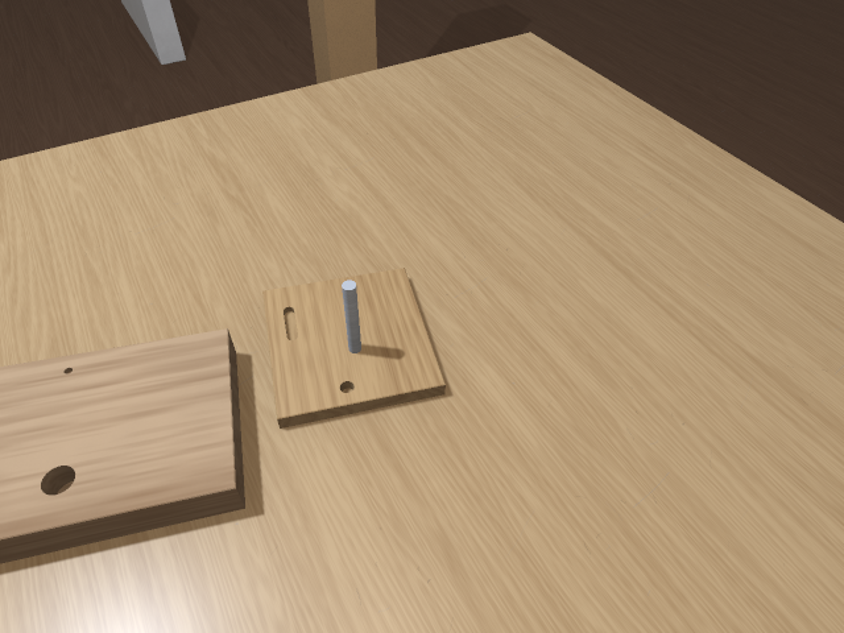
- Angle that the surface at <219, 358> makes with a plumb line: 90 degrees
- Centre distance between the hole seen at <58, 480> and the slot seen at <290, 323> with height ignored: 5.6 inches
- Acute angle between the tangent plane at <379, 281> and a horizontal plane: 0 degrees
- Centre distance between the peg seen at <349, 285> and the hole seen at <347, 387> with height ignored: 1.1 inches
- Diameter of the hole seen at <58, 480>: 0.6 inches
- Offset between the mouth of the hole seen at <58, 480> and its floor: 0.6 inches
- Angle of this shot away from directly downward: 42 degrees
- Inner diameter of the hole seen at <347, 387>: 0.3 inches
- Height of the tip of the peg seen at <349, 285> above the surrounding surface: 2.1 inches
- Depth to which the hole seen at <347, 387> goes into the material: 0.3 inches
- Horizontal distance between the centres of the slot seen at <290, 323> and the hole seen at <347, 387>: 2.4 inches
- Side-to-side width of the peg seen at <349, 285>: 0.3 inches
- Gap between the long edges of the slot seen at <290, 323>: 0.3 inches
